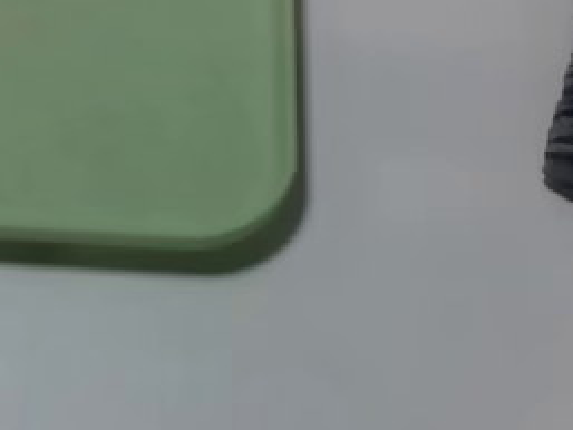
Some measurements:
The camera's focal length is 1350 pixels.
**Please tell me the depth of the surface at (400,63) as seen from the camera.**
It's 18.0 inches away.

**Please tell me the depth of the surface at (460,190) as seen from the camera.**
It's 17.0 inches away.

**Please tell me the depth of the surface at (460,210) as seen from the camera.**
It's 16.9 inches away.

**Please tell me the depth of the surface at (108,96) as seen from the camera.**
It's 16.8 inches away.

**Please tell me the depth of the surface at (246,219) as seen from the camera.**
It's 15.7 inches away.

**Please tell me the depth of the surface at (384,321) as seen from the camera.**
It's 15.9 inches away.

